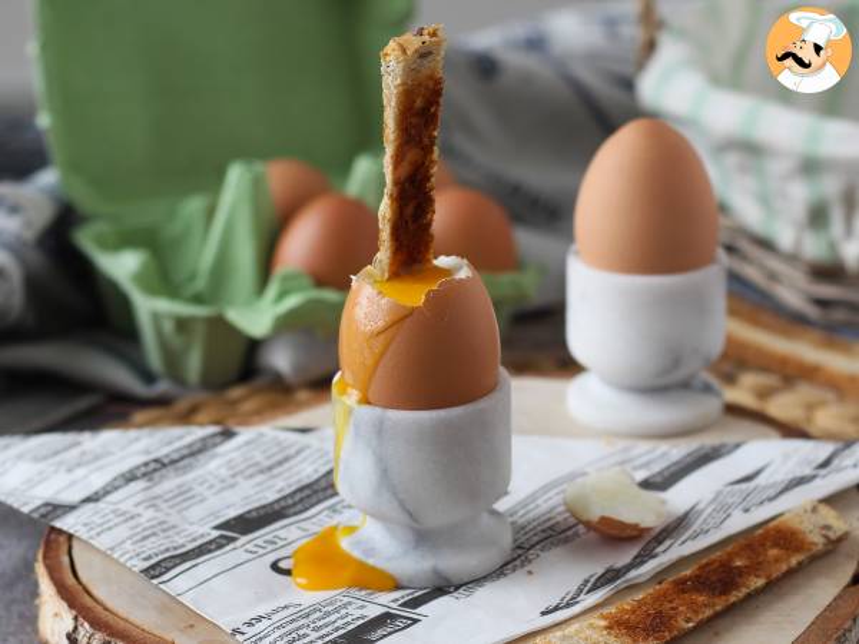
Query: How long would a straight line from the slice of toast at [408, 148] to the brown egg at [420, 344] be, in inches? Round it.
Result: 2 in
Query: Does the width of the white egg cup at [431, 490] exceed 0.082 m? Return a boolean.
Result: False
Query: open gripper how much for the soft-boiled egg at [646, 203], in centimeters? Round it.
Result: 4 cm
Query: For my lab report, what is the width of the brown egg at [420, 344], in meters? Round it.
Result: 0.04 m
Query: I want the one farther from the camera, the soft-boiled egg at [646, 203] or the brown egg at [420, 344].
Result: The soft-boiled egg
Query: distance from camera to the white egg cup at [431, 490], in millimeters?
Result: 539 mm
